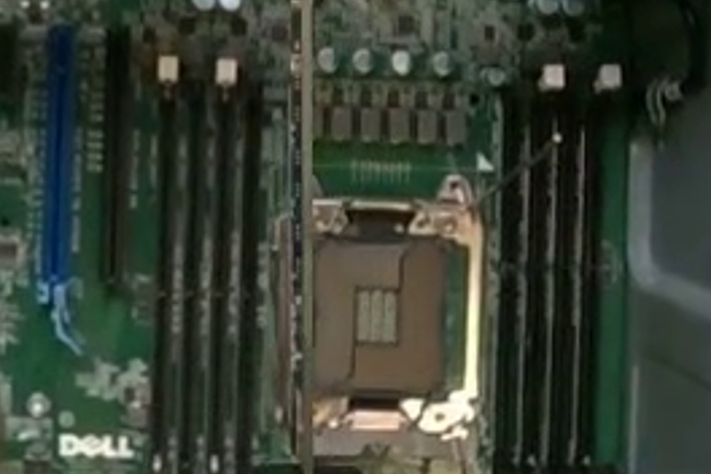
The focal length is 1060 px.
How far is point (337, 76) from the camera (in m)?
0.39
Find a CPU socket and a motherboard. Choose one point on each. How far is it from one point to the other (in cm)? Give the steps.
CPU socket: at (397, 337), depth ~ 38.5 cm
Motherboard: at (25, 176), depth ~ 38.5 cm
Gap in the image plane ~ 14.7 cm
Depth gap = 38.5 - 38.5 = 0.0 cm
Distance = sqrt(gap in the image plane**2 + depth gap**2) = sqrt(14.7**2 + 0.0**2) = 14.7 cm
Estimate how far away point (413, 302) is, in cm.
38.5
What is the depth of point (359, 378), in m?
0.38
